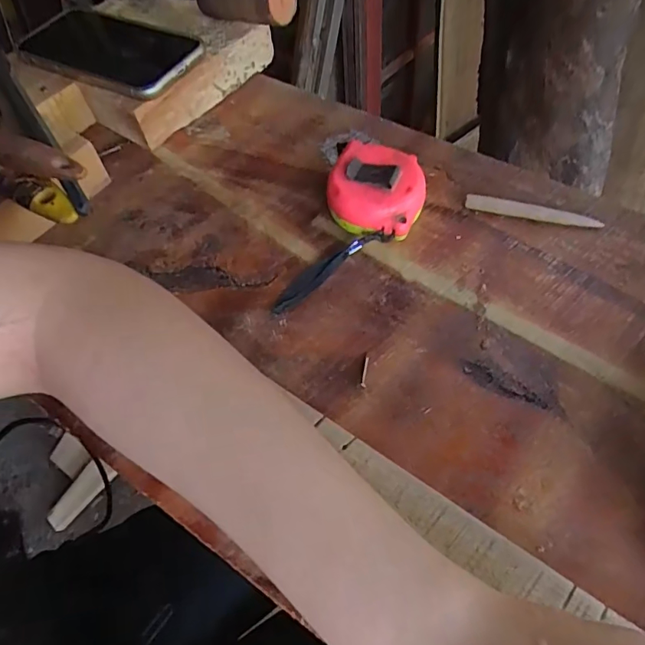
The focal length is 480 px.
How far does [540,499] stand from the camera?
234 mm

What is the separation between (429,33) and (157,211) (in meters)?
1.426

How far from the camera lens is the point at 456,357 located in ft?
0.908

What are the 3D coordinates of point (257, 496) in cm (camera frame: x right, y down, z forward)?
(-2.4, 6.5, 17.7)

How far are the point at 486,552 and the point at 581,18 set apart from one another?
0.943 metres

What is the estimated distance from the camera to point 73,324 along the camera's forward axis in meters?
0.201

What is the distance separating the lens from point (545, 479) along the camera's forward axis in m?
0.239

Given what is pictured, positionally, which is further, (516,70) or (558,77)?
(516,70)

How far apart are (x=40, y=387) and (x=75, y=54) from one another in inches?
15.14

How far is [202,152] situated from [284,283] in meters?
0.153

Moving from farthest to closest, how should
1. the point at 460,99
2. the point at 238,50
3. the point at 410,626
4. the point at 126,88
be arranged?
the point at 460,99 → the point at 238,50 → the point at 126,88 → the point at 410,626

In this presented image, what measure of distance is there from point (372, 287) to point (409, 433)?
0.098 metres

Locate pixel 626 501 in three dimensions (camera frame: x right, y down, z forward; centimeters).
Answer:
(14.7, 8.7, 23.1)

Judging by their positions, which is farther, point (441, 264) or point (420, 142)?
point (420, 142)

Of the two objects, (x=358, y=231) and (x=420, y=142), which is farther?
(x=420, y=142)

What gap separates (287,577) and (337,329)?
0.493 feet

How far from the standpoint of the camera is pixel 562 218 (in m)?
0.326

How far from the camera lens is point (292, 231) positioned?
1.100ft

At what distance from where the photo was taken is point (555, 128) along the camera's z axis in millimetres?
954

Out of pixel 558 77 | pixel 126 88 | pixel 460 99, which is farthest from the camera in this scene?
pixel 460 99

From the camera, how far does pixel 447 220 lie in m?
0.336

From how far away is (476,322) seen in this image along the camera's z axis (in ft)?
0.949

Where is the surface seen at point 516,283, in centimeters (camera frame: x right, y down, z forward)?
(12.3, -2.5, 30.3)
